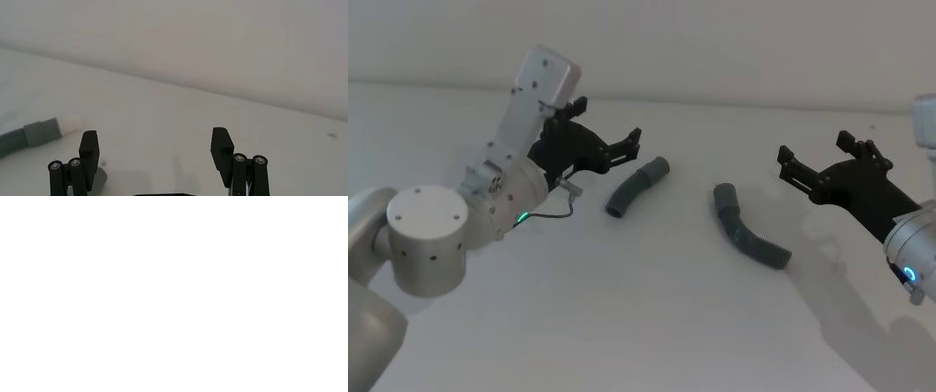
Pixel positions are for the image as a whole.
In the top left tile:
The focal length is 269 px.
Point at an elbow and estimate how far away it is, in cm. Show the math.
Location: (10, 145)
Opposite edges: (12, 130), (21, 150)
Span in the image = √((21 - 12)² + (150 - 130)²) = 22 px
Real span ≈ 2.5 cm
Distance from the camera = focal length × real span / span in the image = 269 × 2.5 / 22 = 30.6 cm
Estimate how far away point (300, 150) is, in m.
0.305
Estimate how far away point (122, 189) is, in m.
0.280
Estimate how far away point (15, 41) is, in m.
0.504
